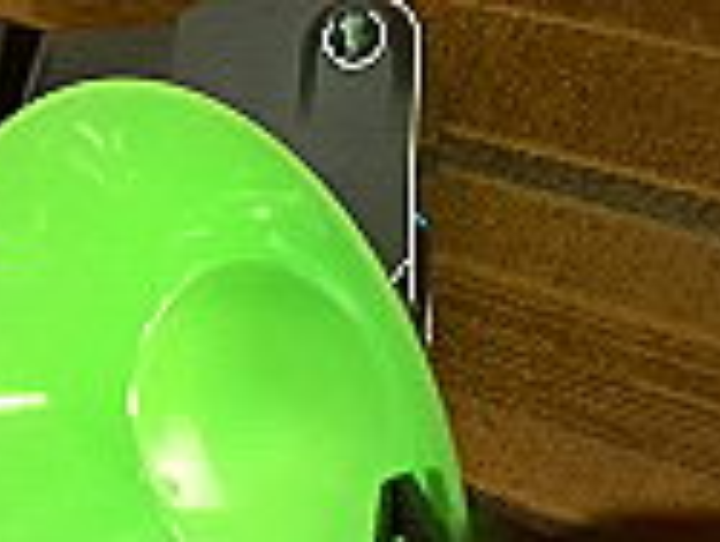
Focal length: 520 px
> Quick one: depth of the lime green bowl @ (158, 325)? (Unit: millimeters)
179
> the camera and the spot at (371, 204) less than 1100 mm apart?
yes
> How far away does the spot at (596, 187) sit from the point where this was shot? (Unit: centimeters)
67.6
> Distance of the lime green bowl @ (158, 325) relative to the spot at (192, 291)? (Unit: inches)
0.7
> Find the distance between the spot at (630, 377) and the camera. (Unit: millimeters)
657
